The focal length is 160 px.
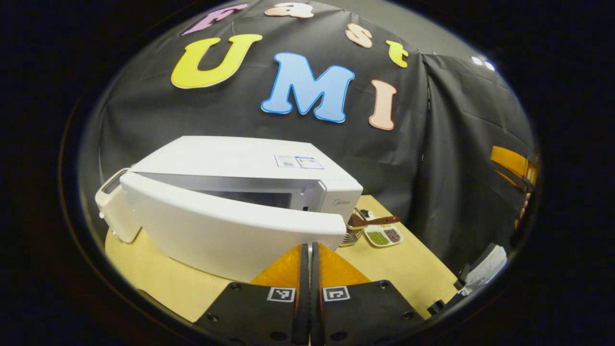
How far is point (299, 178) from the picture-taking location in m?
0.239

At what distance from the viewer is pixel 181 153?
229 millimetres

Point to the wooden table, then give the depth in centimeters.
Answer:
(398, 259), 38.5 centimeters

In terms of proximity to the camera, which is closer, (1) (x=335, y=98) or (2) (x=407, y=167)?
(1) (x=335, y=98)

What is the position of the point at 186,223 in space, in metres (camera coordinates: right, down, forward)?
(-0.126, 0.056, 0.116)

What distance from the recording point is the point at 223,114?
1.465 feet

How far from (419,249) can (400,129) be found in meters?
0.690

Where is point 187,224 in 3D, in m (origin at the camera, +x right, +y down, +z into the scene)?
(-0.126, 0.057, 0.116)

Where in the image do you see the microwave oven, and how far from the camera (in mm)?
(250, 164), 251 mm

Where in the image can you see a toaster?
[112,206]

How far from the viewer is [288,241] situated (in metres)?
0.132

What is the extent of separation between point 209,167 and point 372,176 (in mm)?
746

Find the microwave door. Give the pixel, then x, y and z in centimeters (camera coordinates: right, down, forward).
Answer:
(225, 226), at (-7.5, 5.1, 11.9)

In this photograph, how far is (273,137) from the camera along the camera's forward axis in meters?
0.563

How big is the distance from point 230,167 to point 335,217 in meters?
0.179

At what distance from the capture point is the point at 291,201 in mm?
267

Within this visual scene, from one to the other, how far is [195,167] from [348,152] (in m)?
0.621

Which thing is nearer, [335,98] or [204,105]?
[204,105]

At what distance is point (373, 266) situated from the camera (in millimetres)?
360

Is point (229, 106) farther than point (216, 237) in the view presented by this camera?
Yes

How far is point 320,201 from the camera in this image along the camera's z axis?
0.808 feet
